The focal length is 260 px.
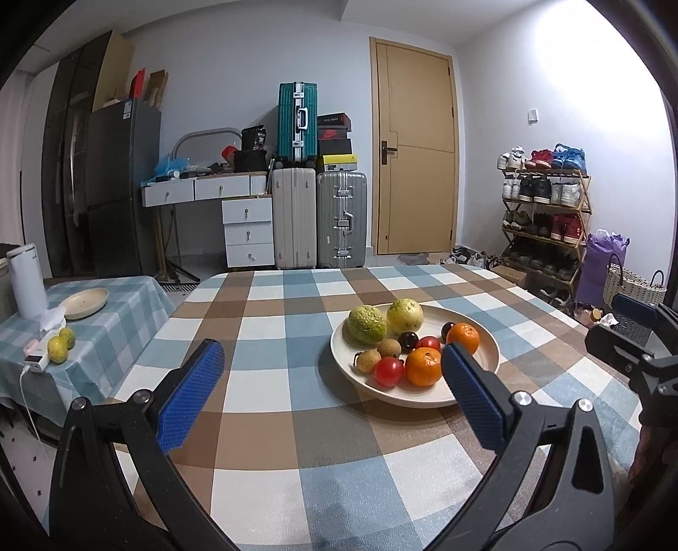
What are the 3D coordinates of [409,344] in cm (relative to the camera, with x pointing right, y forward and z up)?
(10.2, 32.6, -10.5)

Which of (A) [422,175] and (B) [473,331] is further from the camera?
(A) [422,175]

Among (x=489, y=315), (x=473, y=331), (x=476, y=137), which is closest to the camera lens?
(x=473, y=331)

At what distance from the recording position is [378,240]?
2.797 meters

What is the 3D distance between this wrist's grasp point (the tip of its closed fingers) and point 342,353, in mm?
217

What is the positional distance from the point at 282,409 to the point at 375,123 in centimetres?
275.5

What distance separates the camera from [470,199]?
8.638ft

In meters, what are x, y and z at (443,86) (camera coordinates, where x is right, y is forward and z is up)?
(1.318, 2.351, 2.133)

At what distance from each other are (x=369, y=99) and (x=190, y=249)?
237.9 cm

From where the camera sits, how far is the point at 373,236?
2.775 meters

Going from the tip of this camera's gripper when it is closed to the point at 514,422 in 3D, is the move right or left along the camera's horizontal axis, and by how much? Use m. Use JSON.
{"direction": "right", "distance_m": 0.053}

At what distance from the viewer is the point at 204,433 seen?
0.196 m

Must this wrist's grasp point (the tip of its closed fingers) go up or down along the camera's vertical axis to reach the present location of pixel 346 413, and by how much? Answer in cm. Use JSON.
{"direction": "down", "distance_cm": 11.9}

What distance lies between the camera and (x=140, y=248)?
65.76 inches

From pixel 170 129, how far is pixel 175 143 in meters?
0.191

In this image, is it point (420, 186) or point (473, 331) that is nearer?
point (473, 331)

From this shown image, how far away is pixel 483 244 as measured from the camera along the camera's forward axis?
2492 mm

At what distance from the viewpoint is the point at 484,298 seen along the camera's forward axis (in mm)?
506

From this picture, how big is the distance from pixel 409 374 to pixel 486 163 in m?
2.827

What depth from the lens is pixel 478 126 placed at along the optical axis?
2.287 meters

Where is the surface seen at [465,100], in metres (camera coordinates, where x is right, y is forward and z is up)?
(1.608, 2.375, 1.990)

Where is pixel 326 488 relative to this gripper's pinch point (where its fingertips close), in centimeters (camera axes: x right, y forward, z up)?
(-0.5, 2.3, -14.6)

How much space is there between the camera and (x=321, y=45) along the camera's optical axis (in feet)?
6.642

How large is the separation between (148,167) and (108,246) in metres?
0.746

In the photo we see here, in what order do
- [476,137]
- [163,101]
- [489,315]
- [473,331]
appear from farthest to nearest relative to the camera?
1. [476,137]
2. [163,101]
3. [489,315]
4. [473,331]

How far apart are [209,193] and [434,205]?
2.327 meters

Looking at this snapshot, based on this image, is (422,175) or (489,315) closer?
(489,315)
